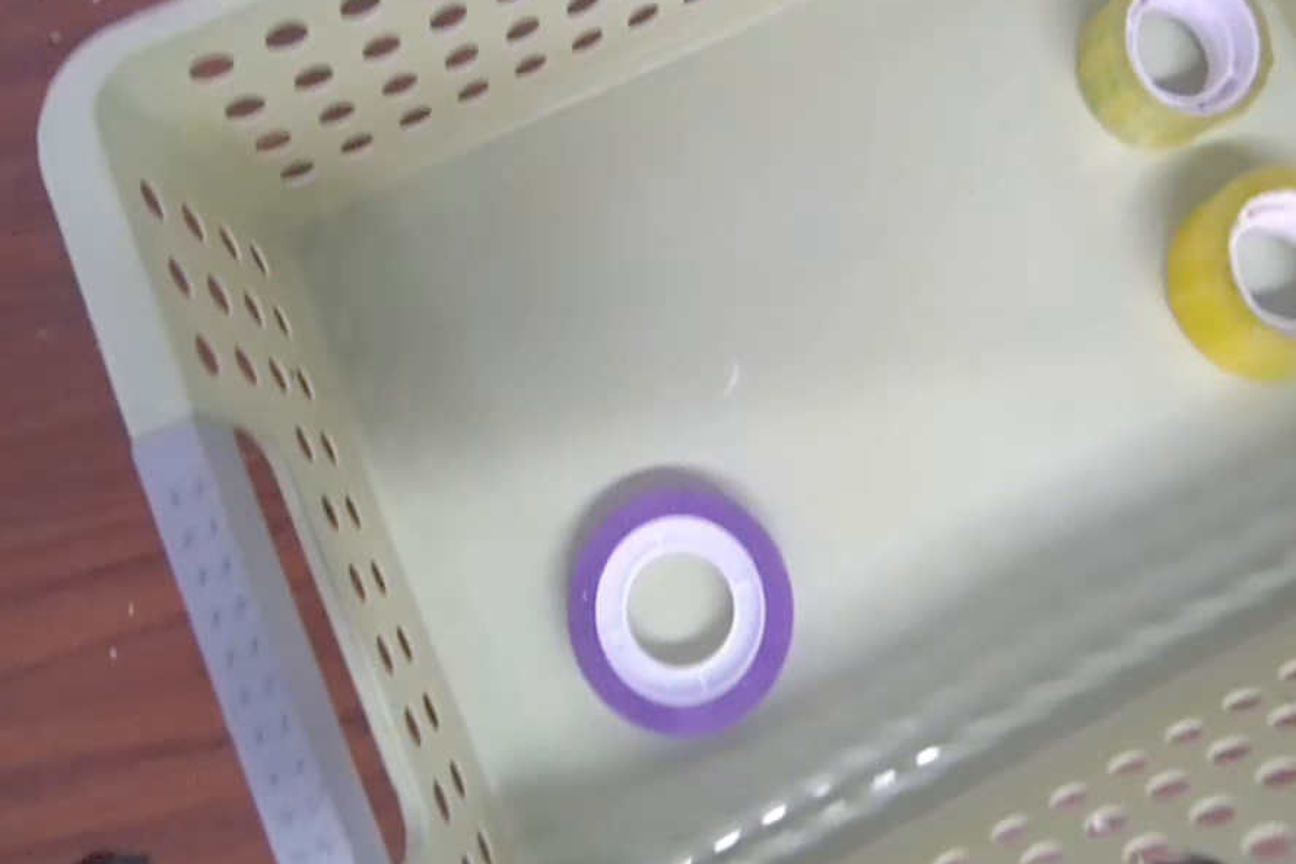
Input: Looking at the picture, what's the actual width of the purple roll in meters? Reply in plain English.
Output: Close to 0.053 meters.
Input: Depth reading at the purple roll in meters? Reply in plain English.
Output: The camera is 0.232 meters from the purple roll.
